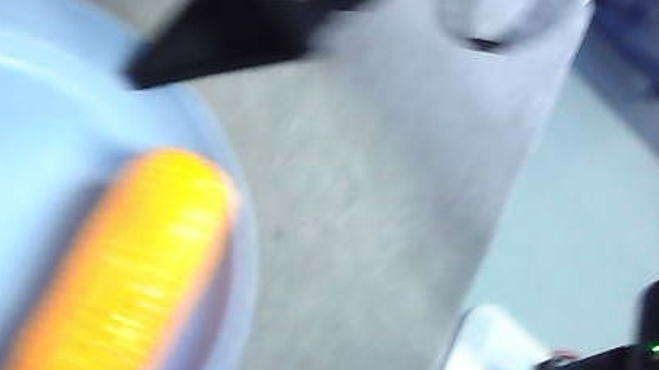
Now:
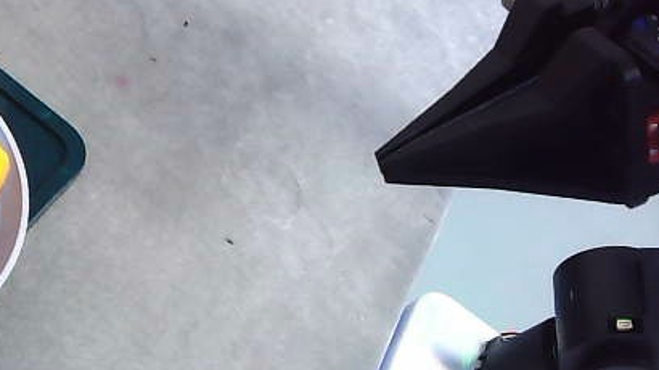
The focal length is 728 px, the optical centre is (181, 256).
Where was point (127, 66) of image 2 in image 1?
hidden
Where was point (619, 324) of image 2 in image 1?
out of view
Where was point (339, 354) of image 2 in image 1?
out of view
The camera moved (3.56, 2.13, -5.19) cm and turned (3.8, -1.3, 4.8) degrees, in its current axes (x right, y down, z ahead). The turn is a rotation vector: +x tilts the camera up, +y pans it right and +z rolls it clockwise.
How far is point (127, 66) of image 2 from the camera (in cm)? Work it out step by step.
Match in image 1: hidden, so can't triangulate
Depth: about 51.7 cm
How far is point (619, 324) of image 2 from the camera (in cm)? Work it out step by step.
Match in image 1: out of view, so can't triangulate
Depth: about 39.5 cm
